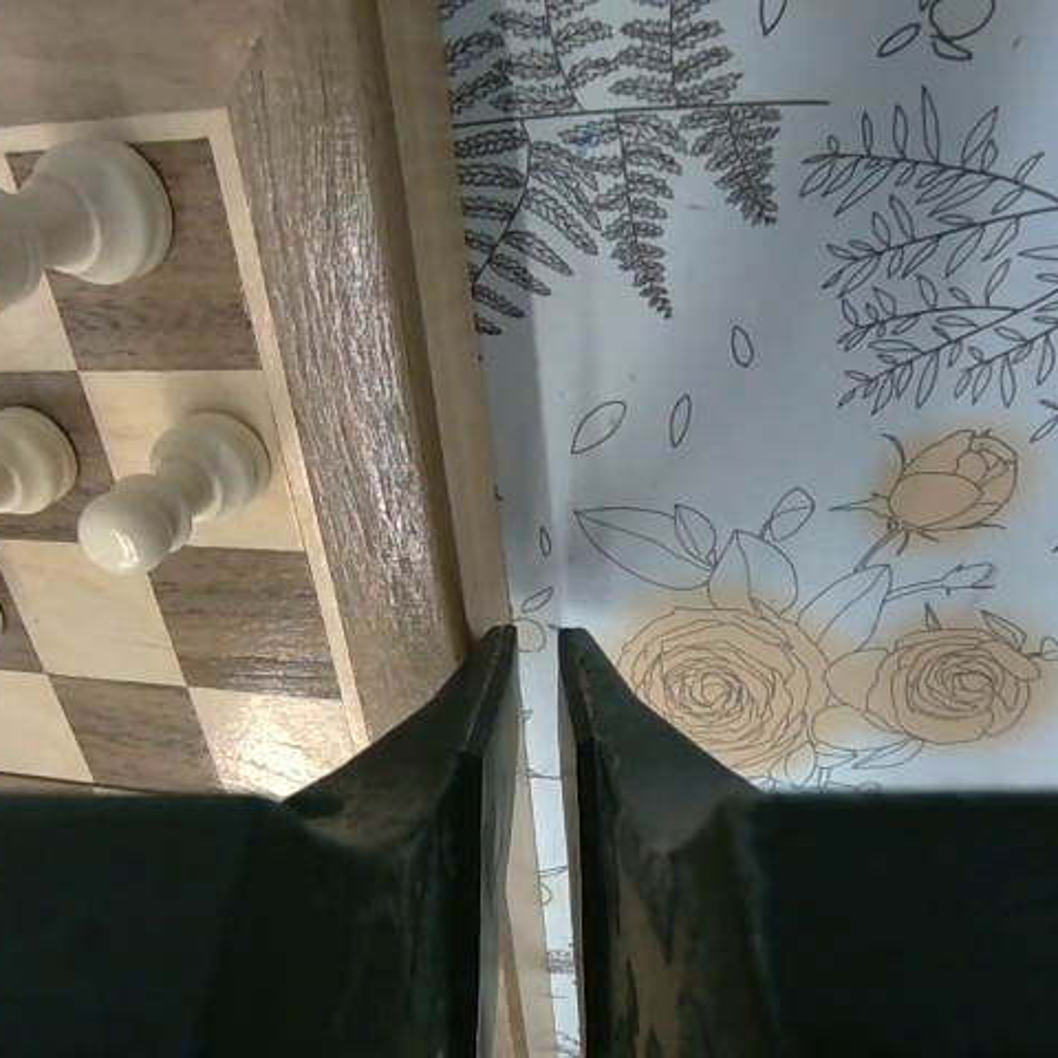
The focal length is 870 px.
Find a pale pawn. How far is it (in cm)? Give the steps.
Pixel: (208, 474)
Endpoints: (102, 567), (248, 430)
Apparent span = √((248 - 102)² + (567 - 430)²) = 200 px
Actual span ≈ 2.8 cm
Depth = focal length × actual span / apparent span = 870 × 2.8 / 200 = 12.2 cm
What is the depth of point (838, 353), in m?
0.128
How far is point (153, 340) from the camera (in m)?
0.122
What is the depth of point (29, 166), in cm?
11.3
